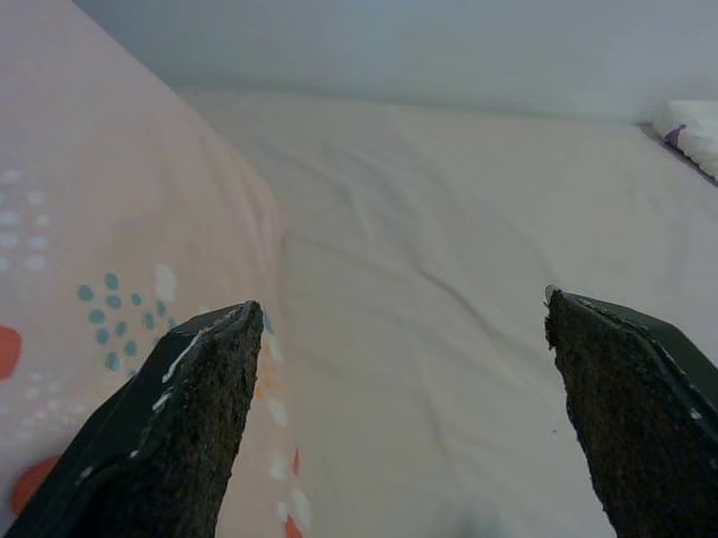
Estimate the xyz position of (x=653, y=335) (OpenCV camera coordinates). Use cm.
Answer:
(4.7, 1.1, 7.3)

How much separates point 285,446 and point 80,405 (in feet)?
0.472

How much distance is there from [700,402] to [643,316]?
0.023 m

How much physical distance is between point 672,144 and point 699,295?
1.571ft

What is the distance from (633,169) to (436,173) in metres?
0.421

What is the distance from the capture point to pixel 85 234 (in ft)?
0.680

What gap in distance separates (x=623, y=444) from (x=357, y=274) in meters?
0.451

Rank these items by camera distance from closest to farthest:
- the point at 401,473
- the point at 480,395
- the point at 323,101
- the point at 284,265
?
the point at 401,473 → the point at 480,395 → the point at 284,265 → the point at 323,101

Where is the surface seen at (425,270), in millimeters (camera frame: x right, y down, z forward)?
(75, 0, 542)

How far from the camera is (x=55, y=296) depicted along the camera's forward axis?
7.16 inches

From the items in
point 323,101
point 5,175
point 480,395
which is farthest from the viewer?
point 323,101

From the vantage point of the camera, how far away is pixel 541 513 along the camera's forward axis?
1.227ft

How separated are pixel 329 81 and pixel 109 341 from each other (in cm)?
75.3

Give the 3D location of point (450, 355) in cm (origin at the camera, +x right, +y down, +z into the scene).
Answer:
(9.0, 8.8, 46.5)

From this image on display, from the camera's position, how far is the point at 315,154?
685mm

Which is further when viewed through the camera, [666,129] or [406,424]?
[666,129]

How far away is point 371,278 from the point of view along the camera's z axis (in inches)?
20.50

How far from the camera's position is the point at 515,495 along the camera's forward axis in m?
0.380

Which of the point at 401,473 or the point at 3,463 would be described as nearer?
the point at 3,463

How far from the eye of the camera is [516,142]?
833 millimetres

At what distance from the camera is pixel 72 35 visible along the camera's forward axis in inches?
11.19

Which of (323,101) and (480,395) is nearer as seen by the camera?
(480,395)

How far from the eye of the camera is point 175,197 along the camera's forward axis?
281 mm
